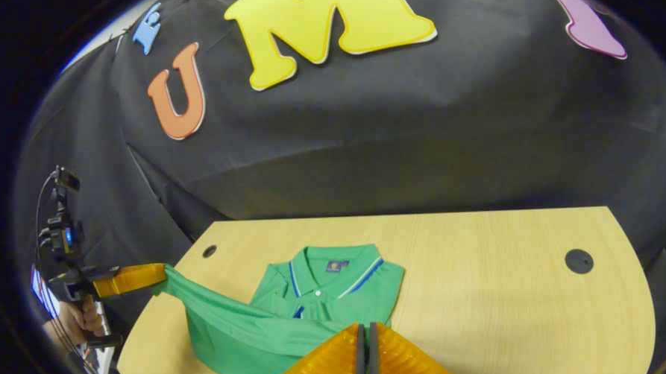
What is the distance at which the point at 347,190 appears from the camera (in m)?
0.487

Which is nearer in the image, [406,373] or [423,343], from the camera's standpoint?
[406,373]

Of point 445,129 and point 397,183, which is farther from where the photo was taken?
point 397,183

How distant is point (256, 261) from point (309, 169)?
0.257 metres

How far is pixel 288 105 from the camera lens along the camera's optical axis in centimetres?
42.1

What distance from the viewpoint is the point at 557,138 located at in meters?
0.246

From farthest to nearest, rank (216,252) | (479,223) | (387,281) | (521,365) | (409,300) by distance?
1. (216,252)
2. (479,223)
3. (387,281)
4. (409,300)
5. (521,365)

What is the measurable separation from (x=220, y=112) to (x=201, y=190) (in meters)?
0.325

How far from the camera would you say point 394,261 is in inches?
14.26

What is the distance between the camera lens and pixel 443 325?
226 mm

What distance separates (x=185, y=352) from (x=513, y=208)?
2.418 feet

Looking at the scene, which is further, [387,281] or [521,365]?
[387,281]

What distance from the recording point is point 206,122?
0.528 m

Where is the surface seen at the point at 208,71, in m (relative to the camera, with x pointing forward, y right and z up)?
(0.445, -0.301, 0.321)

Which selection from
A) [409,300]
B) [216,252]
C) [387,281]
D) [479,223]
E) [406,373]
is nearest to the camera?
[406,373]

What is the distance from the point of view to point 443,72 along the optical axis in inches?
11.16

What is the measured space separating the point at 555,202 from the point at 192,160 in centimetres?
90.6

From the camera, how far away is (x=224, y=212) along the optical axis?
2.381 feet

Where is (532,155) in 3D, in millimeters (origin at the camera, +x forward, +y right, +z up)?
(287, 315, 76)

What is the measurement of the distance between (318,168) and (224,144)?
262 millimetres

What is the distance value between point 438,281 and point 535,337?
0.573 ft

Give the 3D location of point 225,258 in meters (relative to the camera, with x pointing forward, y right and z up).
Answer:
(0.553, -0.286, -0.195)

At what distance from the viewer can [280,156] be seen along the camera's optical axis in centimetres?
49.4
